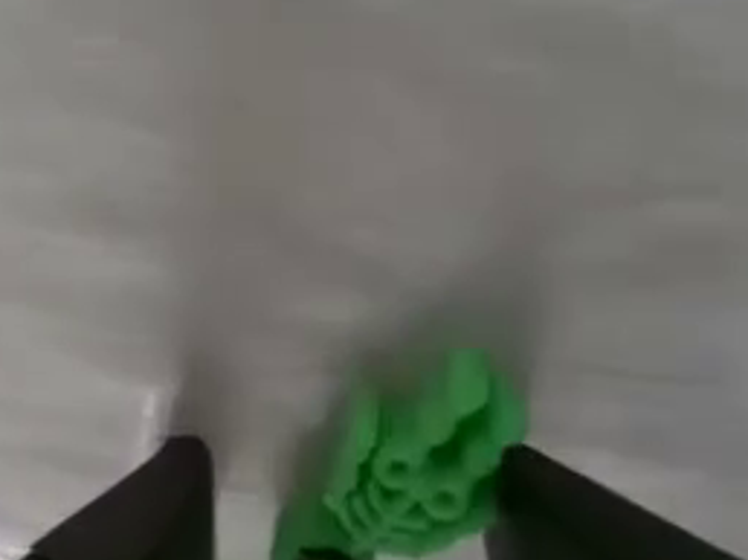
Query: Please estimate the real-world length of the green trinket seen at (395, 480), taking its longest visible dimension. Use centimetres.
Result: 3 cm
Query: From the camera, how far is the green trinket seen at (395, 480)? Use centimetres.
Result: 10 cm
